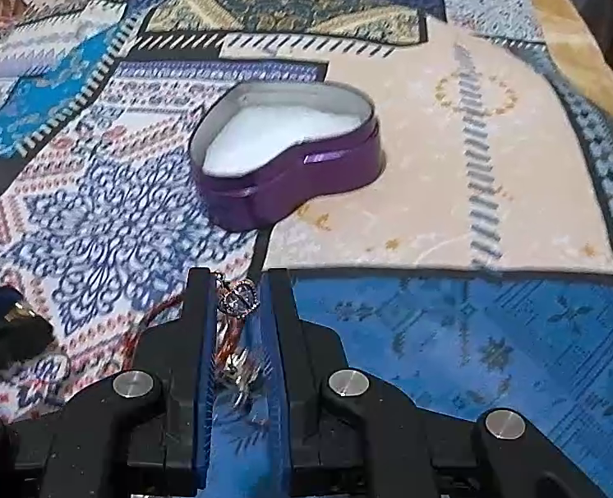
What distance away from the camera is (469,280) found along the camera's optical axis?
20.1cm

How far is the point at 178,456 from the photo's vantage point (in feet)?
0.23

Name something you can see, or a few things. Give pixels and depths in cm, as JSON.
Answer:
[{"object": "bedspread", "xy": [492, 152], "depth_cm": 25.8}]

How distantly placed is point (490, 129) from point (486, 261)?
10.1 cm

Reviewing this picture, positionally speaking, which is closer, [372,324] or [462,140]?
[372,324]

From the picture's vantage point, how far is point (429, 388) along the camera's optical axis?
0.17 meters

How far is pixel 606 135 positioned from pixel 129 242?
285mm

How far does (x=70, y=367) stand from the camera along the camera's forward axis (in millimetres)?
202

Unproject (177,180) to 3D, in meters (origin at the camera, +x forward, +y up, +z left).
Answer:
(0.286, 0.039, 0.075)

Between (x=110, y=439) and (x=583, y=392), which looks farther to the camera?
(x=583, y=392)

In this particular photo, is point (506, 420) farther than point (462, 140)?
No

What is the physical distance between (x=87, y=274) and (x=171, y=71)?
0.19 meters

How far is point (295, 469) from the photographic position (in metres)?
0.07

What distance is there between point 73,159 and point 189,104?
0.09 metres

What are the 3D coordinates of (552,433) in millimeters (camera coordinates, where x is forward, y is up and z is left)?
(154, -66, -86)

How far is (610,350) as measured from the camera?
0.560 ft

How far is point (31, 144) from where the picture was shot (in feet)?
0.97

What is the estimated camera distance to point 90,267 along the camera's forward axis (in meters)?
0.24
